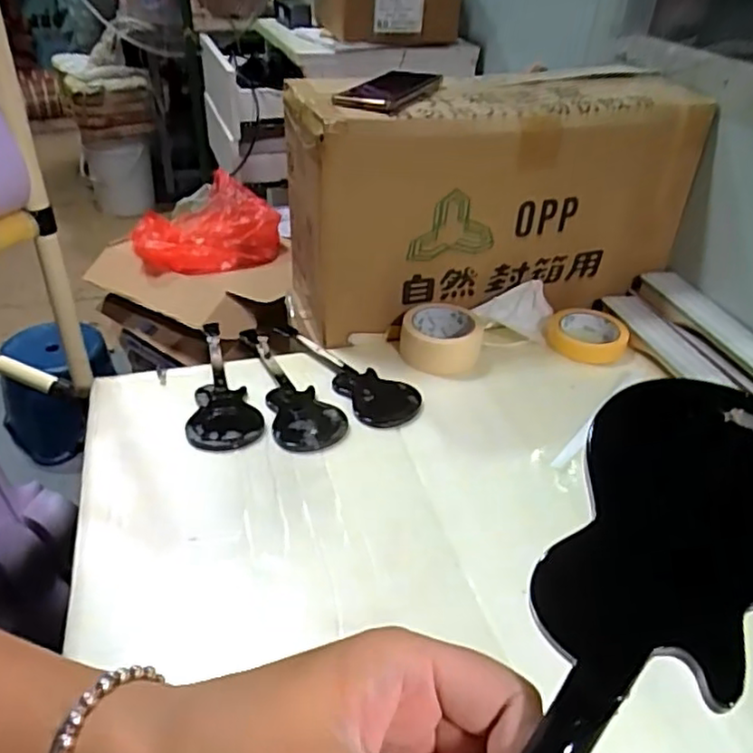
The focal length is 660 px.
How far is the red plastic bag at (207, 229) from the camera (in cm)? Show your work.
Edges: (130, 235), (279, 235)
Physical span ≈ 28.1 cm
Apparent span = 279 - 130 = 149 px
Distance from the camera = focal length · physical span / apparent span = 660 · 28.1 / 149 = 124.5 cm
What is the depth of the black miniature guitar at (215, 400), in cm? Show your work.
Edges: (203, 325), (259, 438)
Physical span ≈ 15.0 cm
Apparent span = √((259 - 203)² + (438 - 325)²) = 126 px
Distance from the camera = focal length · physical span / apparent span = 660 · 15.0 / 126 = 78.6 cm
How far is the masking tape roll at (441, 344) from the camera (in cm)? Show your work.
Edges: (399, 339), (483, 339)
Physical span ≈ 10.8 cm
Apparent span = 483 - 399 = 84 px
Distance from the camera = focal length · physical span / apparent span = 660 · 10.8 / 84 = 84.9 cm
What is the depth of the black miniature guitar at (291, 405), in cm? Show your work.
Edges: (240, 333), (344, 437)
Physical span ≈ 17.3 cm
Apparent span = √((344 - 240)² + (437 - 333)²) = 147 px
Distance from the camera = focal length · physical span / apparent span = 660 · 17.3 / 147 = 77.7 cm
